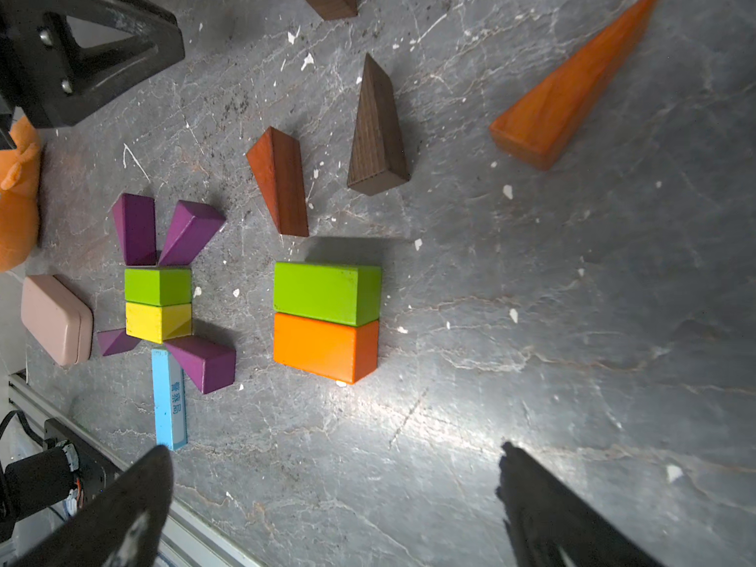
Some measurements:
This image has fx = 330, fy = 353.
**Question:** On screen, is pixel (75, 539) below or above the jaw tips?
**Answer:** Pixel (75, 539) appears below the jaw tips in the image.

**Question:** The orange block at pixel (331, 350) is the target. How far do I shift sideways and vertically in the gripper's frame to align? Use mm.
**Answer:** Shift 7 mm to the left and 32 mm down.

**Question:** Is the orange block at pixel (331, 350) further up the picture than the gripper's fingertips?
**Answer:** Yes.

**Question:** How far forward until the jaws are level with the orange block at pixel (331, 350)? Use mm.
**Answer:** About 86 mm along the axis.

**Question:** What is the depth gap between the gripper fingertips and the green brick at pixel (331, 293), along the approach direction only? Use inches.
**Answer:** That'd be 3.9 in.

